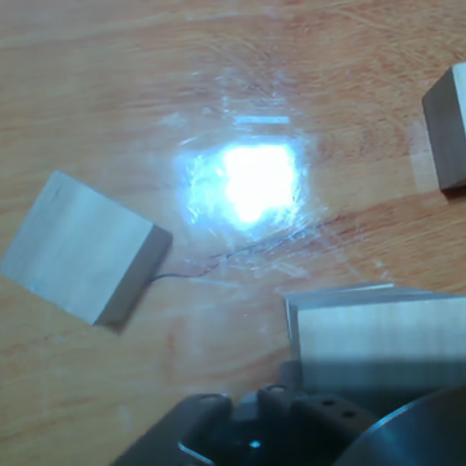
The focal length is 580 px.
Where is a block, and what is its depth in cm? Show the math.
Pixel: (87, 250)
Edge pixels: (26, 219), (144, 288)
Apparent size = sqrt((144 - 26)^2 + (288 - 219)^2) = 137 px
Actual size ≈ 7.8 cm
Depth = focal length * actual size / apparent size = 580 * 7.8 / 137 = 33.0 cm
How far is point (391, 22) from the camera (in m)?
0.38
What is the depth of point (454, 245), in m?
0.37
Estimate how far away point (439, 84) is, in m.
0.34
